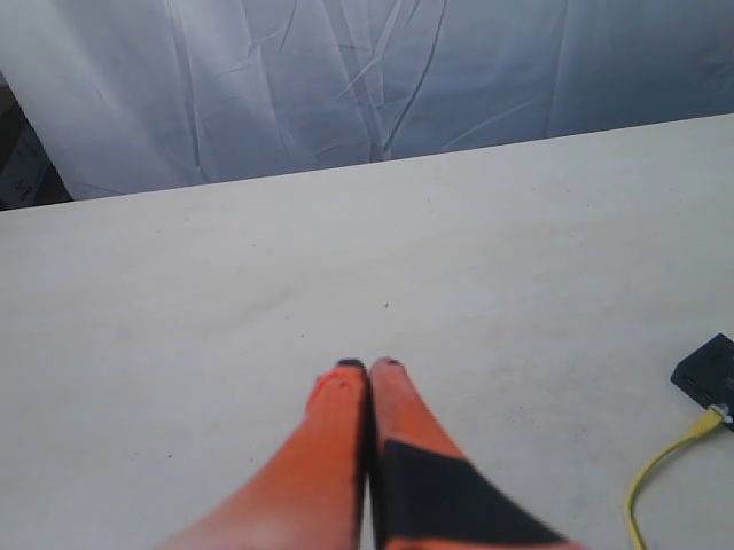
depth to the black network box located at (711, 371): 42.8 centimeters.
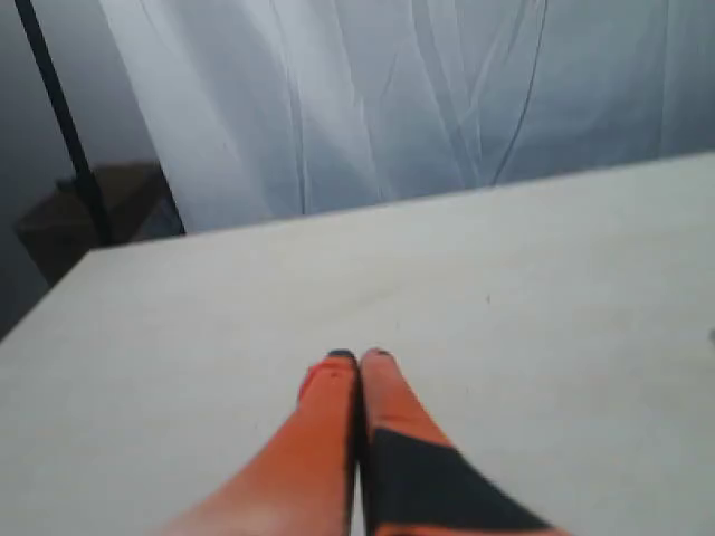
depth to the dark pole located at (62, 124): 77.5 centimeters.
